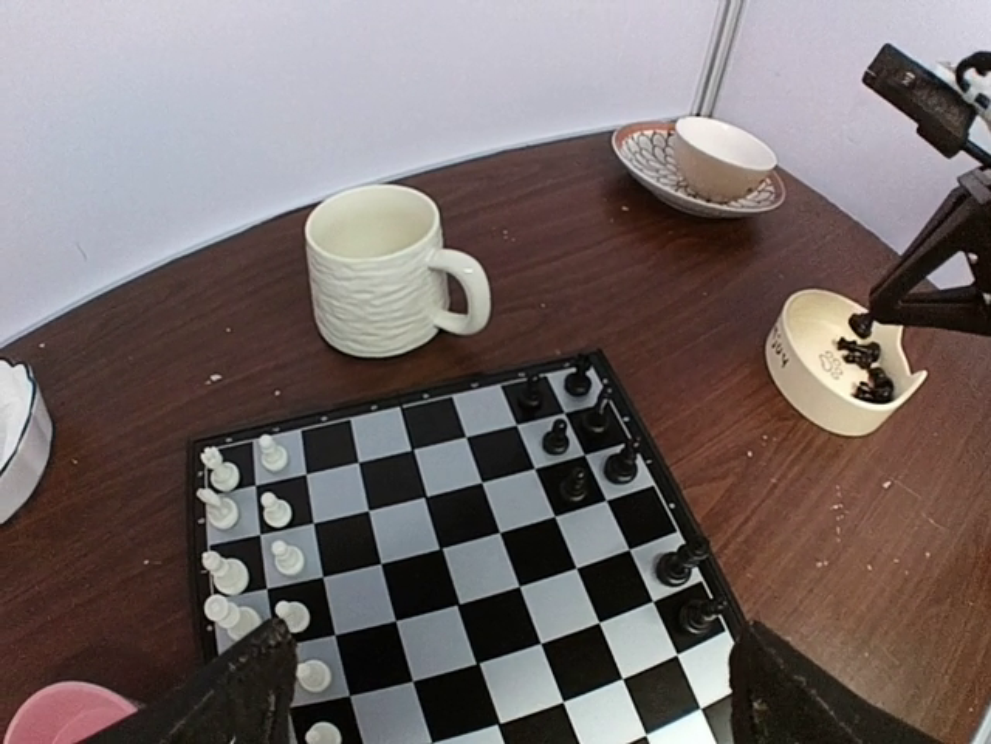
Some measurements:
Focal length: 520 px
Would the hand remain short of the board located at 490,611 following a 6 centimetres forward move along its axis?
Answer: Yes.
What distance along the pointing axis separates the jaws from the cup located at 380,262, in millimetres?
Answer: 238 millimetres from the fingertips.
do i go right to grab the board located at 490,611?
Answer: No.
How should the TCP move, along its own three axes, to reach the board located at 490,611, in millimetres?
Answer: It's 12 millimetres left, 114 millimetres down and 112 millimetres forward in the gripper's frame.
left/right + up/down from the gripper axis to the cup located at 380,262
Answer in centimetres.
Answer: The in-plane displacement from the gripper axis to the cup located at 380,262 amounts to 8.0 centimetres left and 3.1 centimetres up.
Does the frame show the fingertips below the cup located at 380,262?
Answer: Yes.
